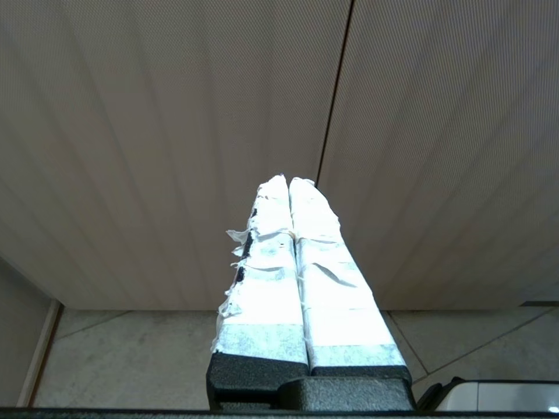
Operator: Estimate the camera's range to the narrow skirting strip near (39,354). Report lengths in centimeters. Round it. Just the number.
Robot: 65
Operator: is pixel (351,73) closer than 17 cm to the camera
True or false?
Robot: False
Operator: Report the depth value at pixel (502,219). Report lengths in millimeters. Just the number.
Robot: 463
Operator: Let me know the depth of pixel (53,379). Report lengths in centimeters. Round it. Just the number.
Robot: 66
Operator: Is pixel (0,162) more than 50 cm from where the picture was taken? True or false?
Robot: False
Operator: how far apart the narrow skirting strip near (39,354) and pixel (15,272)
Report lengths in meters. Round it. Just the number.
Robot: 0.17
